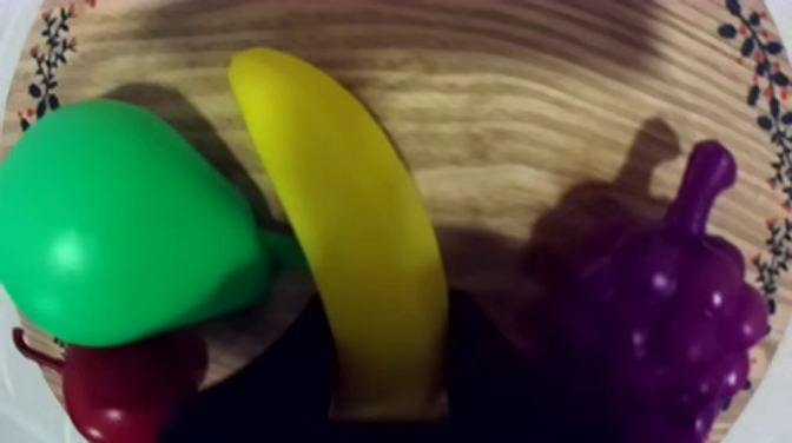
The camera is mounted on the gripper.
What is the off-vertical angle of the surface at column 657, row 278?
59 degrees
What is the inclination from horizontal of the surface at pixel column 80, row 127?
54 degrees
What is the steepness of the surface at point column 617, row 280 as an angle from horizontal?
59 degrees
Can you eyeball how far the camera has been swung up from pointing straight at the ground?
15 degrees
